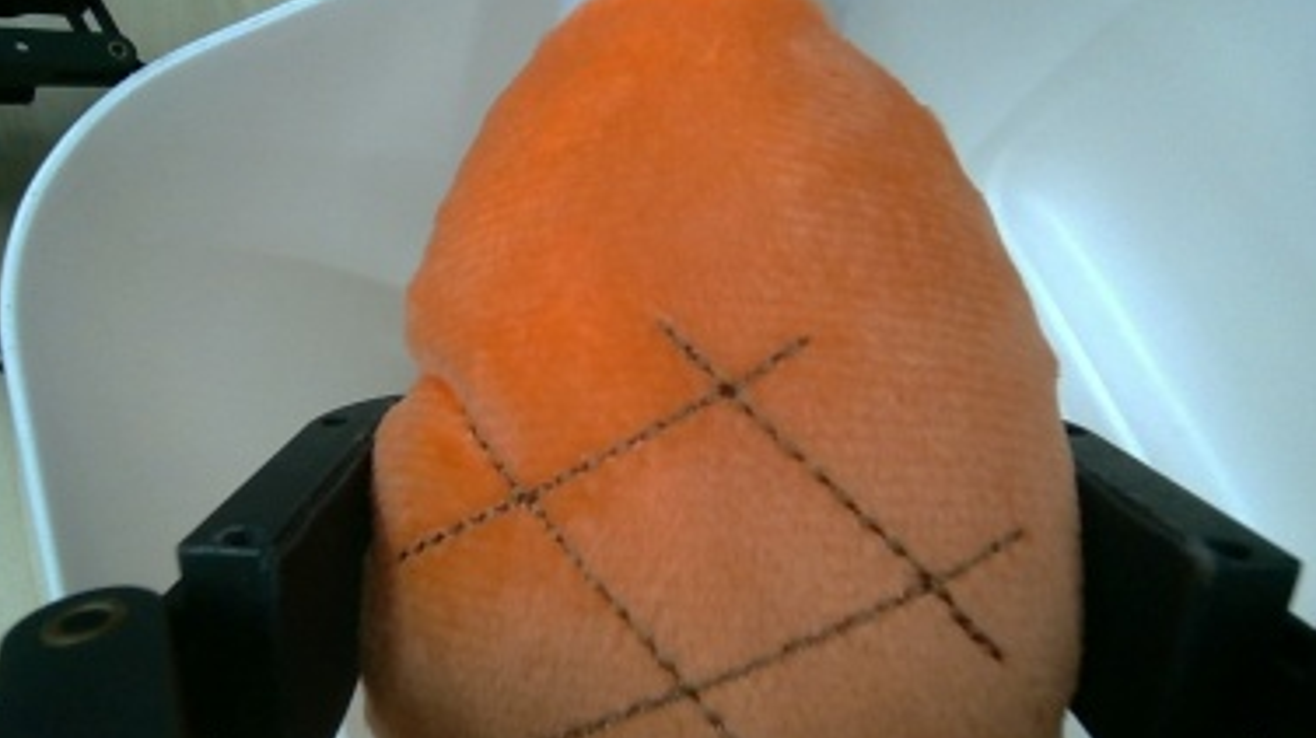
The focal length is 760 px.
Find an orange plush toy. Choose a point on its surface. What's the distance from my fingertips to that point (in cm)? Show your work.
Where the fingertips would meet: at (671, 428), depth ≈ 11.2 cm
Orange plush toy: at (729, 452), depth ≈ 6.6 cm
Ahead = object depth - fingertip depth = 6.6 - 11.2 = -4.6 cm
Right of the fingertips ≈ 0.1 cm
Down from the fingertips ≈ -0.1 cm
Straight-line distance = √(ahead² + right² + down²) = √((-4.6)² + 0.1² + (-0.1)²) = 4.6 cm
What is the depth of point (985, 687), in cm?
6.4
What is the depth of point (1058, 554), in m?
0.070
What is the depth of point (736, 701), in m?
0.064
